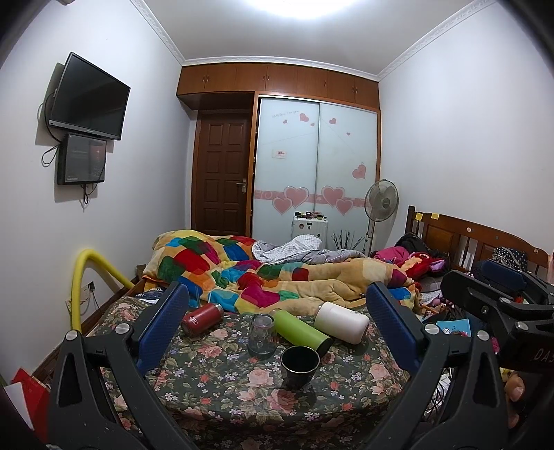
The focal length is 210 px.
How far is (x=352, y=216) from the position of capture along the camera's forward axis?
7.881 ft

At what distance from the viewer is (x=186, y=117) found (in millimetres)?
2486

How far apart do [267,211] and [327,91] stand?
5.264 feet

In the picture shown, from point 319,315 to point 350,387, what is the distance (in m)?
0.207

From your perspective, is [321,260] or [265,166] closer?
[321,260]

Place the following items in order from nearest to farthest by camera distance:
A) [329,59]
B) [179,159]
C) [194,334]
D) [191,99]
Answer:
1. [194,334]
2. [329,59]
3. [191,99]
4. [179,159]

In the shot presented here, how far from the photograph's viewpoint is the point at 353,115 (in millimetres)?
2199

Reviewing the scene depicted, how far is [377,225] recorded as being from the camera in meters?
2.349

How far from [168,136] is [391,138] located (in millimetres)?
2531

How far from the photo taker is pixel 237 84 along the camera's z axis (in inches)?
81.14

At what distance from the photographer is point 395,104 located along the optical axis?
1.811 meters

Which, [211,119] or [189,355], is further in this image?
[211,119]

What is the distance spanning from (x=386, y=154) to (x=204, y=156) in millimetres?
2388

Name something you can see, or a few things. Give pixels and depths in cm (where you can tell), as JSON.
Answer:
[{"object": "green bottle", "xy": [301, 332], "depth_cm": 44.4}, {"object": "wooden headboard", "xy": [464, 239]}, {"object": "clear glass cup", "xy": [261, 335]}, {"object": "flowered cloth", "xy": [222, 374], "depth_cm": 35.8}, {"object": "dark cup", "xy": [300, 362], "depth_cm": 35.7}, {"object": "white bottle", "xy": [342, 322], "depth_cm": 46.2}]

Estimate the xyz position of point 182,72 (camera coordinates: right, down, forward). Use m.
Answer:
(-1.190, -1.886, 1.975)

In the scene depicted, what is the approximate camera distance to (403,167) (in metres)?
1.809

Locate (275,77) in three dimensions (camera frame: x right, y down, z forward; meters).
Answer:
(-0.027, -1.691, 2.062)

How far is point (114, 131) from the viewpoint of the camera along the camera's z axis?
104.9 cm
